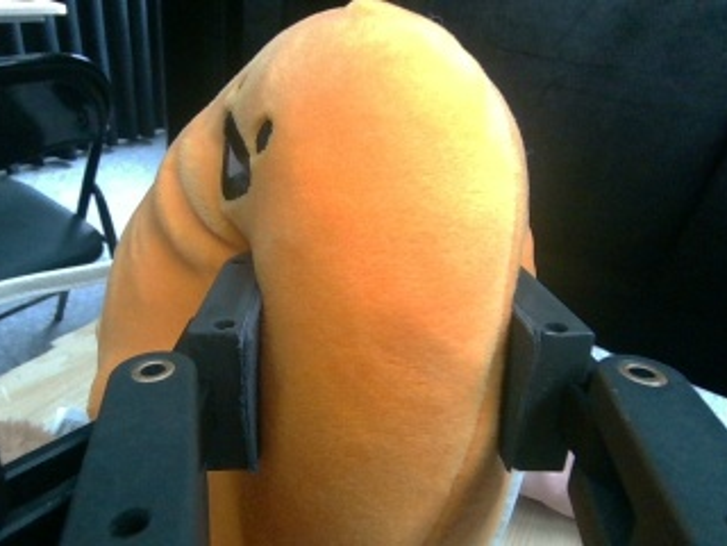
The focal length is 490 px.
Q: Say the depth of the orange plush toy at x=375, y=283.
A: approximately 78 millimetres
Q: Is it the spot at pixel x=57, y=226 or the spot at pixel x=303, y=506 that's closer to the camera?
A: the spot at pixel x=303, y=506
Q: Could you figure out which of the spot at pixel x=166, y=360 and the spot at pixel x=135, y=73 is farther away?
A: the spot at pixel x=135, y=73
Q: Depth of the spot at pixel x=241, y=340 from the viewer?
A: approximately 75 millimetres
Q: For the log: distance between the spot at pixel x=135, y=73 and the orange plush toy at x=375, y=283?
A: approximately 2475 millimetres
